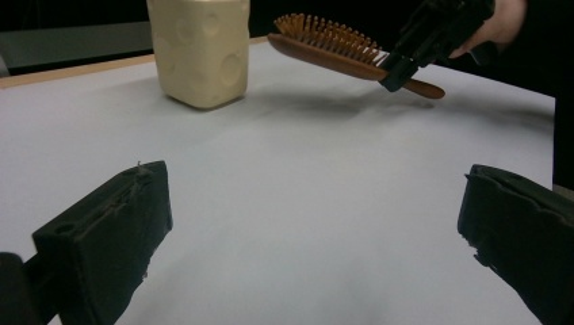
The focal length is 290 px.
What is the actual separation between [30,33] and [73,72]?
1.32 metres

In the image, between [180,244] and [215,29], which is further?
[215,29]

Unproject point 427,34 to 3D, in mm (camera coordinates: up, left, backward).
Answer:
(152, -165, -345)

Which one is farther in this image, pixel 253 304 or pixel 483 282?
pixel 483 282

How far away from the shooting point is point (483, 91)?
18.79 inches

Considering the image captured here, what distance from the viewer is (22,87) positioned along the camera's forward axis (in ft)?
1.08

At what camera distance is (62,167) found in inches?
8.86

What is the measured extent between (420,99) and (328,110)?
0.510 feet

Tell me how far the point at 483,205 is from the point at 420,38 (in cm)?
33.8

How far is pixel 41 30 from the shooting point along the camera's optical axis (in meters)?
1.35

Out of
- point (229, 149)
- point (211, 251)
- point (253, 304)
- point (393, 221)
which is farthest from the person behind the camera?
point (229, 149)

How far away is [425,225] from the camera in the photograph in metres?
0.21

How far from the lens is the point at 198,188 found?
22.1 centimetres

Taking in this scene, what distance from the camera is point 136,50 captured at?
1.69 meters

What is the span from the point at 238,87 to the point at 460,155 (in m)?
0.25

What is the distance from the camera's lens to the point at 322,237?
0.19 m

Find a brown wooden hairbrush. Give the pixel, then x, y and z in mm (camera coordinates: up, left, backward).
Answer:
[332,46], at (121, -47, -306)

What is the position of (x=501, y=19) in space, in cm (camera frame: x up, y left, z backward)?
(15.8, -23.6, -32.1)
